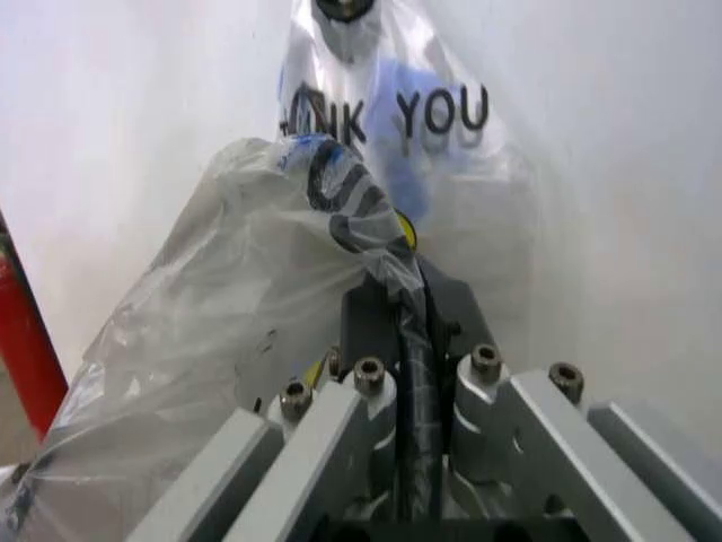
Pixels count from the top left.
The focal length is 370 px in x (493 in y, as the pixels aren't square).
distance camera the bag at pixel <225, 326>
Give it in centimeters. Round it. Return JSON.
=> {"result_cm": 16}
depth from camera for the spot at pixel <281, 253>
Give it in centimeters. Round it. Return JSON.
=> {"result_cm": 15}
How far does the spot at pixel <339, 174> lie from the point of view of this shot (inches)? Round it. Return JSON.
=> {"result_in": 5}
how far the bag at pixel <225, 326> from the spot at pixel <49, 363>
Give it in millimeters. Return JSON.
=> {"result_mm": 893}
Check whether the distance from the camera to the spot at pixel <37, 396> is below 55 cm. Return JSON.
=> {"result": false}
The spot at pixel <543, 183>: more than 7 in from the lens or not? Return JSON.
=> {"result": true}
